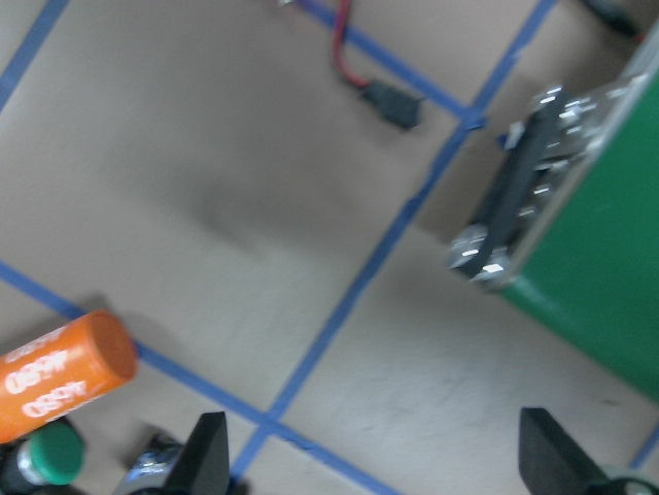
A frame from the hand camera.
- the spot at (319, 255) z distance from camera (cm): 30.4
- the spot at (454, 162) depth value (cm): 30.4
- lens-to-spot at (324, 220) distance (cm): 30.2
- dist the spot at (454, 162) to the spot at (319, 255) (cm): 10.4
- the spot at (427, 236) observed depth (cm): 30.8
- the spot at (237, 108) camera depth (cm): 29.0
